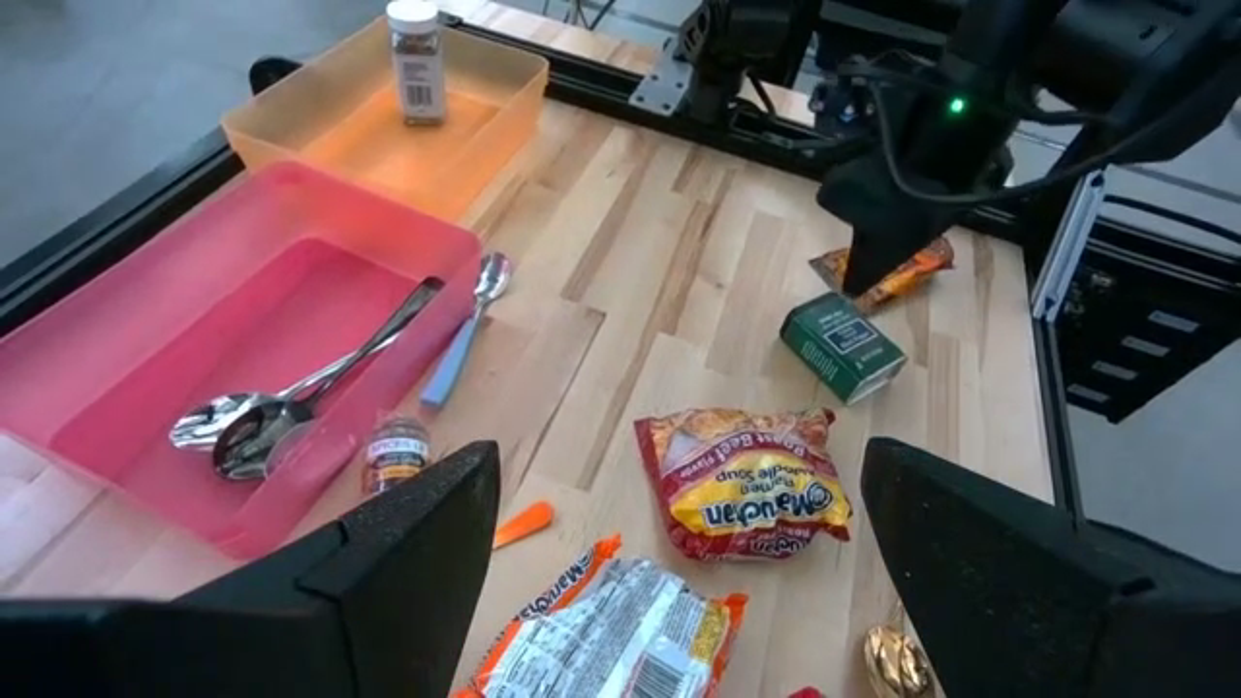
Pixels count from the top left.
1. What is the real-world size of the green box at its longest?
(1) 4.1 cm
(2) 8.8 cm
2
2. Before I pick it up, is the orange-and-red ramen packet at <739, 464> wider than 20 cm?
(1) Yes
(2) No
2
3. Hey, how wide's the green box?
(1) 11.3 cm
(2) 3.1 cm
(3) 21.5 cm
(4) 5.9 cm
4
